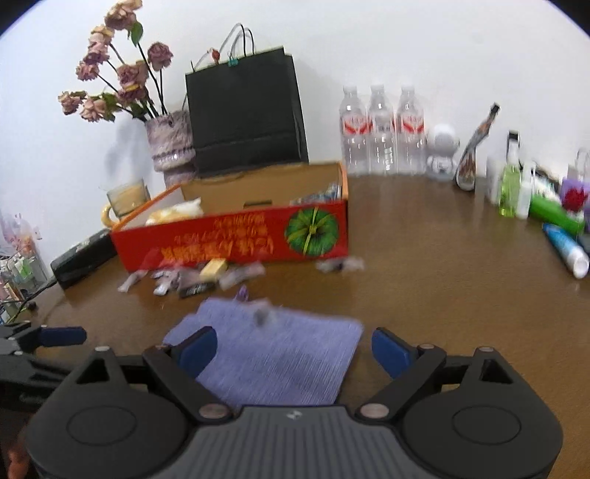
the depth at the purple cloth @ (280, 360)? -> 17.9 centimeters.
Identify whichever of the point at (165, 136) and the point at (171, 266) lies farther from the camera. -> The point at (165, 136).
Order the point at (344, 79) and the point at (312, 448) by distance to the camera: which is closest? -> The point at (312, 448).
